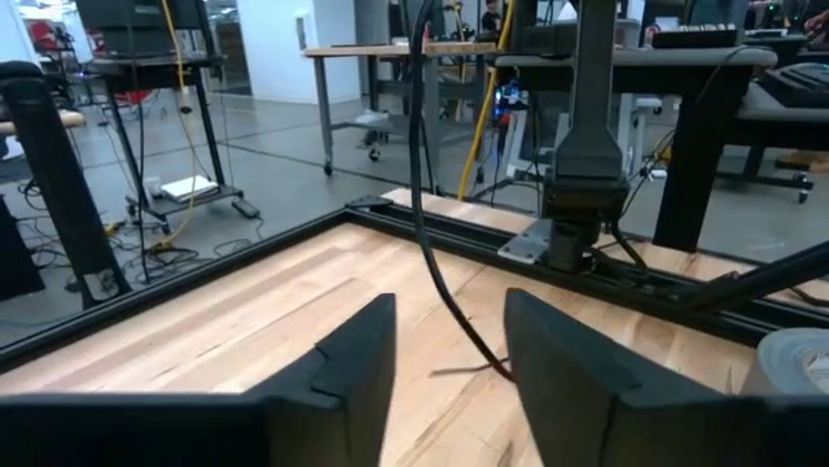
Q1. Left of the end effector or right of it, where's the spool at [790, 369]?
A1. Hmm, right.

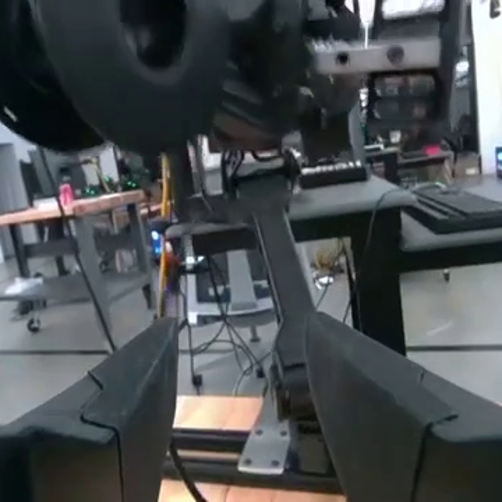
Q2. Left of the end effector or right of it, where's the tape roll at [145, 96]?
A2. Hmm, left.

